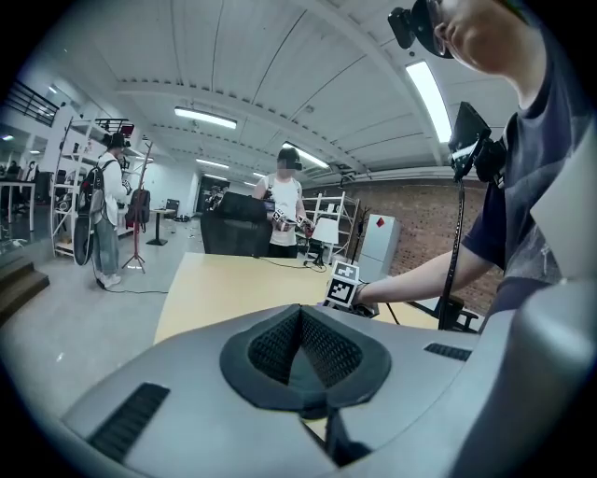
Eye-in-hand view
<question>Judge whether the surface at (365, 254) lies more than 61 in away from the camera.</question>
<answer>yes</answer>
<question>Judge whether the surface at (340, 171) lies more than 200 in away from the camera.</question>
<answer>no</answer>
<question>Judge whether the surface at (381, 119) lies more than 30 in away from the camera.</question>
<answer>yes</answer>
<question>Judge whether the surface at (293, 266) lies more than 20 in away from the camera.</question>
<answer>yes</answer>
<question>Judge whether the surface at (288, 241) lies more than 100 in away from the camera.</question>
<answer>no</answer>
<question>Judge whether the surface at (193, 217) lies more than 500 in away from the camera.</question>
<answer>no</answer>
